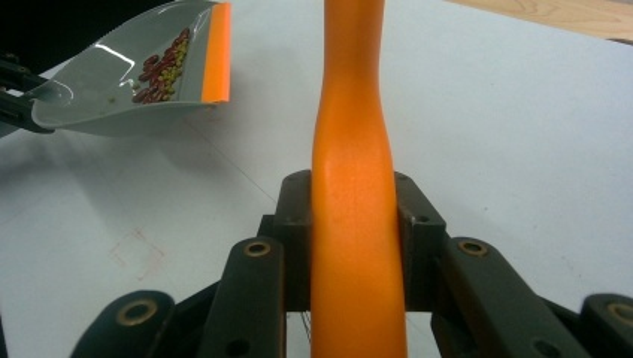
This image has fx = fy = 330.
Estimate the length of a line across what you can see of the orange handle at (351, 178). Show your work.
True size: about 2.2 cm
Endpoints: (313, 180), (393, 177)
Size in the image = sqrt((393 - 313)^2 + (180 - 177)^2) = 80 px
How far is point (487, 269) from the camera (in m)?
0.064
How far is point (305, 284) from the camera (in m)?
0.079
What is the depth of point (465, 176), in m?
0.229
